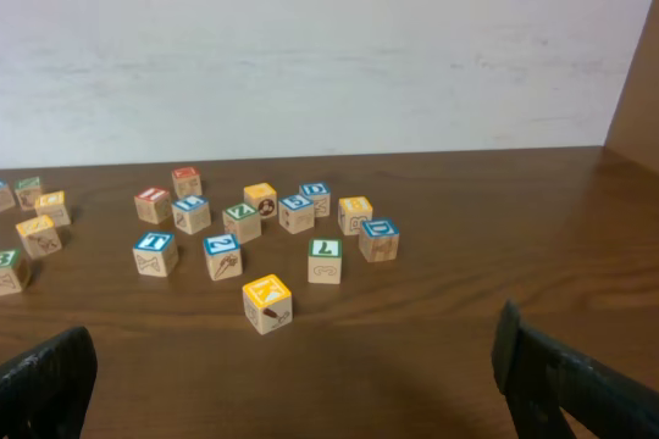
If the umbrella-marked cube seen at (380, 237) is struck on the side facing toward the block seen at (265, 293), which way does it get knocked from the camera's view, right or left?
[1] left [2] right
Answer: 2
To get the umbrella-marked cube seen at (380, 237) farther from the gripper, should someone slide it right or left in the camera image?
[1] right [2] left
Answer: 1
